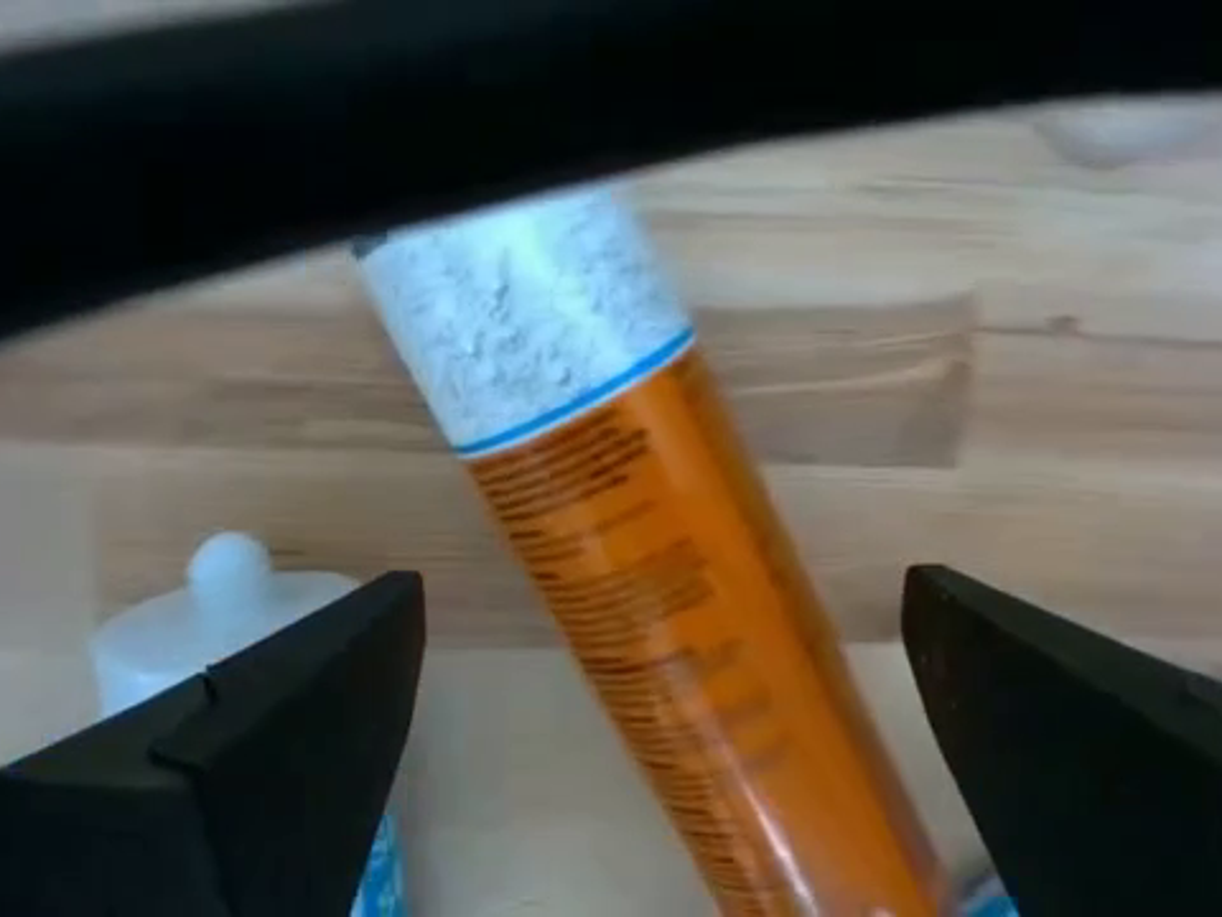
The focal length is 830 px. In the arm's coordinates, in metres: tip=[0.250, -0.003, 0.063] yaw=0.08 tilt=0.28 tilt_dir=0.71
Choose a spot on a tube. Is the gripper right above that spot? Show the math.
Tube: pixel (655, 571)
Going straight down, the gripper lands at: (617, 548)
Error right in the image: about 0.007 m
Error up in the image: about -0.005 m
Image right, in the arm's axes = (cos(yaw), sin(yaw)) = (cos(0.08), sin(0.08)) = (0.997, 0.080)
Image up, in the arm's axes = (-sin(yaw), cos(yaw)) = (-0.080, 0.997)
Move = error right * image right + error up * image up = 0.007 * (0.997, 0.080) + (-0.005) * (-0.080, 0.997) = (0.007, -0.004) m
Target = tip + move = (0.250, -0.003) + (0.007, -0.004) = (0.257, -0.007) m
Length of the move = sqrt(0.007^2 + (-0.004)^2) = 0.008 m
Lined up (within 0.02 m)? 0.008 < 0.02, so yes
